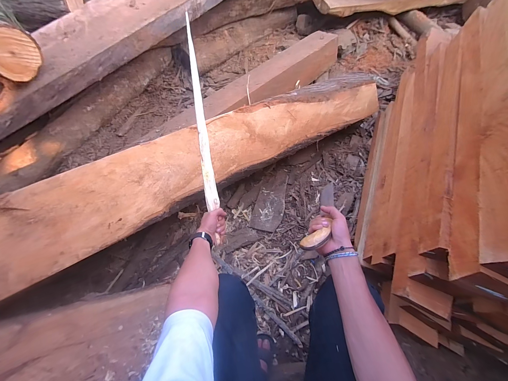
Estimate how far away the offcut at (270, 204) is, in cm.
112.7
